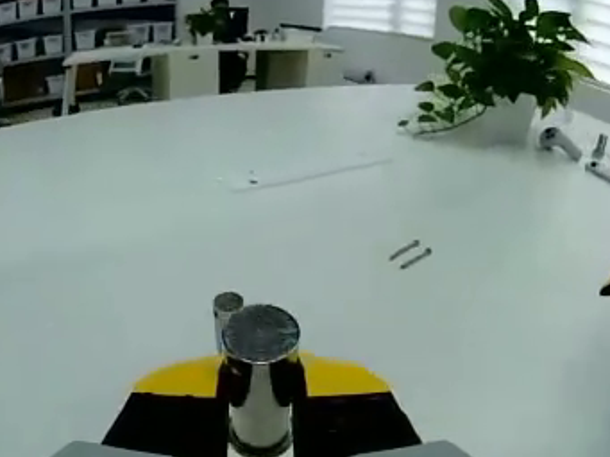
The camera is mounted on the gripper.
The pin near (260, 379) sits 0.094 m from the camera.
The z-distance from the camera to the surface at (27, 135) is 0.684 m.
Weighing the surface at (183, 318) against the surface at (147, 86) for camera distance, the nearer is the surface at (183, 318).
Measured from the camera, the surface at (362, 77) sits behind the surface at (548, 92) by 2.979 m.
From where the picture was taken, the surface at (337, 17) is about 3.809 m away.
